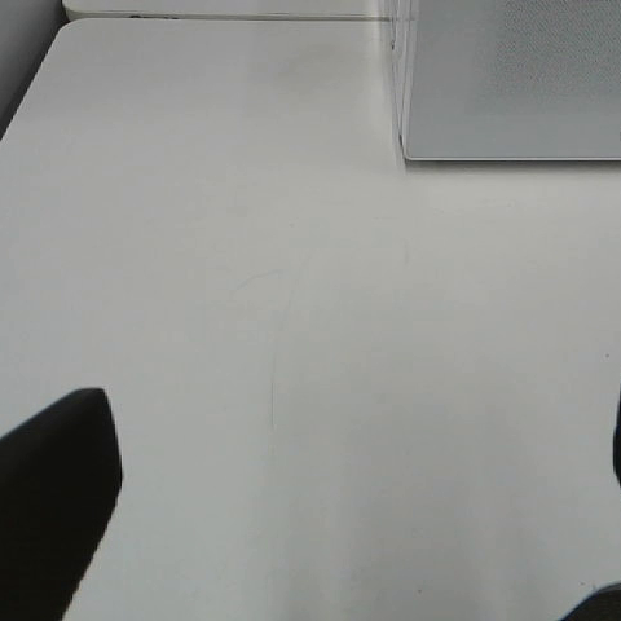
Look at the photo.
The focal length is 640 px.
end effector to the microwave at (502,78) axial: 391 mm.
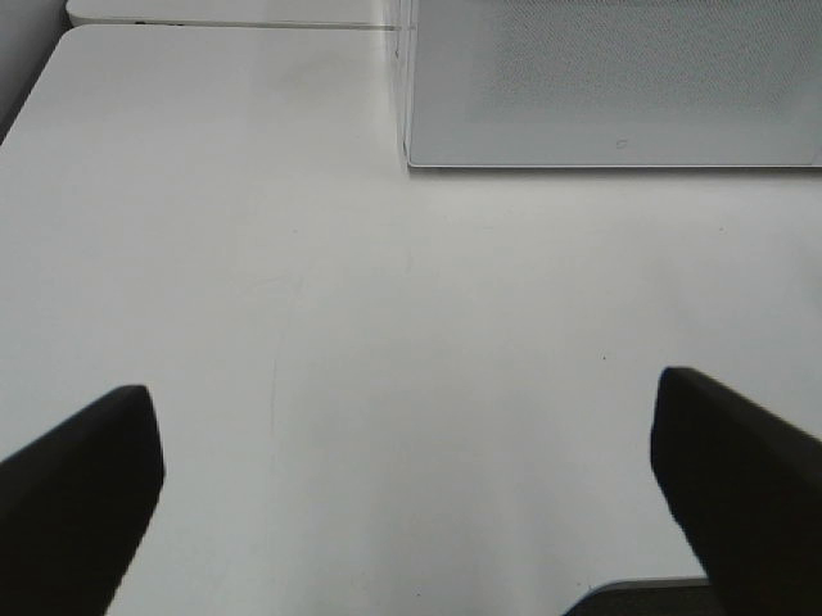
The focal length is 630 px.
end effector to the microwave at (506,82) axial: 393 mm.
